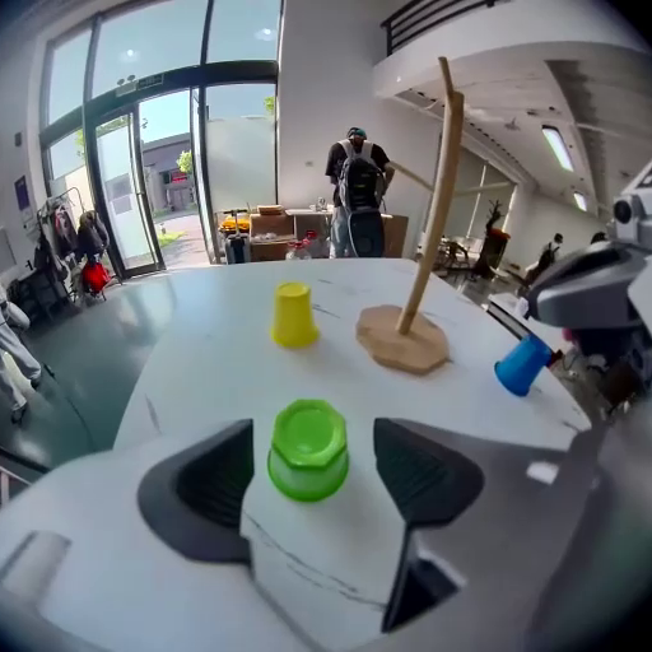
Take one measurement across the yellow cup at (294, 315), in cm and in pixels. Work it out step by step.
Real span ≈ 5.4 cm
Edge pixels: (274, 315), (312, 315)
Span in pixels = 312 - 274 = 38 px
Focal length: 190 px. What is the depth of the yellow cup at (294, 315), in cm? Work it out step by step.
Depth = focal length · real span / span in pixels = 190 · 5.4 / 38 = 27.0 cm
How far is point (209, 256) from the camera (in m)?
2.505
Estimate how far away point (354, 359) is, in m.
0.270
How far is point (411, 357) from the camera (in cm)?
26.0
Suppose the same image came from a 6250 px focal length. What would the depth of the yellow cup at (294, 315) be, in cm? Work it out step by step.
Depth = focal length · real span / span in pixels = 6250 · 5.4 / 38 = 888.2 cm
